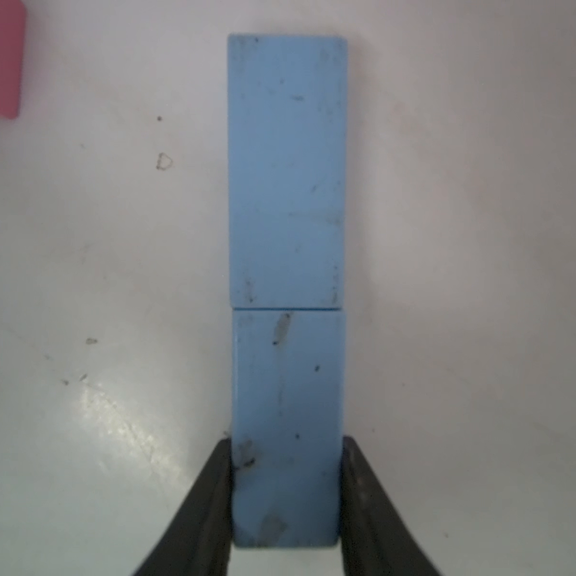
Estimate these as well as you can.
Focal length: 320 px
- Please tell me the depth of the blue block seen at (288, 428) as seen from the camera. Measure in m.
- Depth: 0.083 m.
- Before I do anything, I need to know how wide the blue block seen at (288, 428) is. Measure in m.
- 0.028 m
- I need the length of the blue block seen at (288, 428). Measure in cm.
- It comes to about 5.8 cm.
